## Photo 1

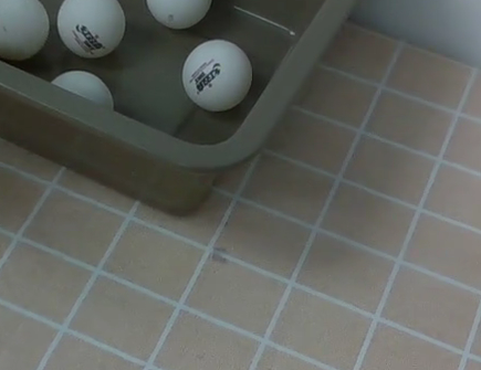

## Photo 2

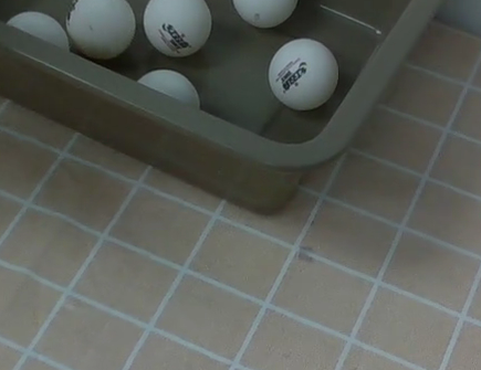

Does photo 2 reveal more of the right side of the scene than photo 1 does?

no

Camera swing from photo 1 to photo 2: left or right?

left

